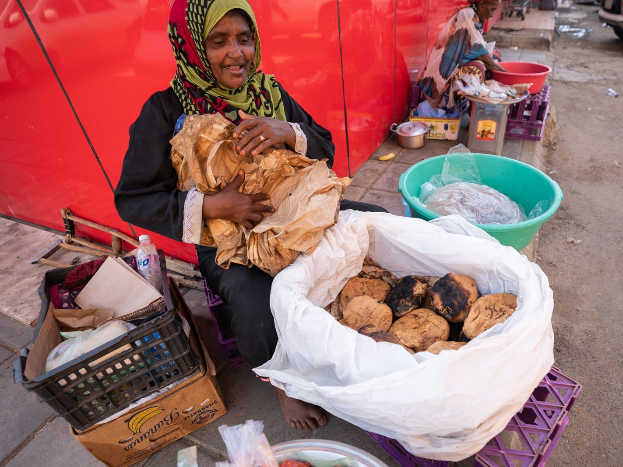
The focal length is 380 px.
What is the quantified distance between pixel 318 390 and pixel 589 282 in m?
2.25

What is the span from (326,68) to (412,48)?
2.28 meters

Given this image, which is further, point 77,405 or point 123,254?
point 123,254

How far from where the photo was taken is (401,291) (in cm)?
166

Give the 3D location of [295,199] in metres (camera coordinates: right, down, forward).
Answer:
(-0.07, -0.15, 1.61)

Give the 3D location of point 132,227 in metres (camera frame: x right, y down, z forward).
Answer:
(-1.34, -0.04, 2.78)

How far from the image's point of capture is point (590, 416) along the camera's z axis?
179 cm

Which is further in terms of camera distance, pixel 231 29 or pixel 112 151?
pixel 112 151

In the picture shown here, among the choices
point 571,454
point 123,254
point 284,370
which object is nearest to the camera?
point 284,370

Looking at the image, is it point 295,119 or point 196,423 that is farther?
point 295,119

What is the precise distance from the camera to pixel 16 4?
6.85 ft

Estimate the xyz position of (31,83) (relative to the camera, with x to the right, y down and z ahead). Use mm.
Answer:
(-1816, -973, 2381)

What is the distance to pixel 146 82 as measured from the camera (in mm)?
1990

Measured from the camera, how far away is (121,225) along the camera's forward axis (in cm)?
282

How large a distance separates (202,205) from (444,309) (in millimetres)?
1077

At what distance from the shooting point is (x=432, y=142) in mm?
4363

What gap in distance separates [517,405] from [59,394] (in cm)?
154

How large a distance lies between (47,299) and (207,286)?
699 mm

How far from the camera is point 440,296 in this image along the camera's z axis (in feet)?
5.10

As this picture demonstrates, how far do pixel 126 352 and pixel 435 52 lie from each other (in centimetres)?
430

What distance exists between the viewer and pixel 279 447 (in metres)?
1.28

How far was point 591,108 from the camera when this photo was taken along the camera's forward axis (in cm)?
503

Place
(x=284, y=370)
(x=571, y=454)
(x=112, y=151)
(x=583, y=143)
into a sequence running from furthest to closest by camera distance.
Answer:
(x=583, y=143) > (x=112, y=151) > (x=571, y=454) > (x=284, y=370)
